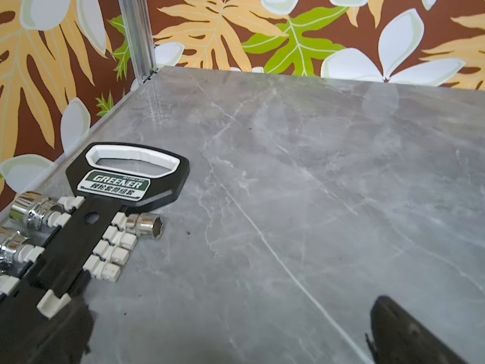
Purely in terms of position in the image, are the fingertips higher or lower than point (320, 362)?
Higher.

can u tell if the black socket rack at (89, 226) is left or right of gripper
Left.

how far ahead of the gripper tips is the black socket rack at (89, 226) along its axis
~6 inches.

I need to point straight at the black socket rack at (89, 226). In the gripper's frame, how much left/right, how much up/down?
Left by 5 inches and down by 3 inches.

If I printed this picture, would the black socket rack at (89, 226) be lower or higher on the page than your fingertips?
Higher.

